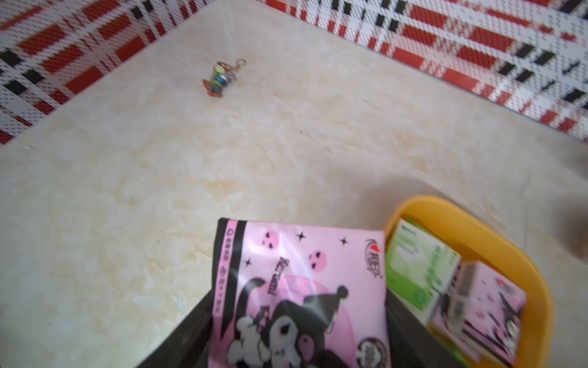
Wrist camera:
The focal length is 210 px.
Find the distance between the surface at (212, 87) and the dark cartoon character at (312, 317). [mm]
My estimate is 418 millimeters.

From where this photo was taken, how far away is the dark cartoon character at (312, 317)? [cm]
The dark cartoon character at (312, 317) sits about 7.0 centimeters away.

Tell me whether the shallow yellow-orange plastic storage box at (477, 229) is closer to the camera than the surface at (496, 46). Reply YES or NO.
YES

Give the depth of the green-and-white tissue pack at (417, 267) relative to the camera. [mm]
The camera is 226 millimeters from the green-and-white tissue pack at (417, 267).

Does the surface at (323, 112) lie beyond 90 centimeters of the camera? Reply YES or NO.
NO

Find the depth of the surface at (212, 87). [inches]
The camera is 15.5 inches from the surface at (212, 87).

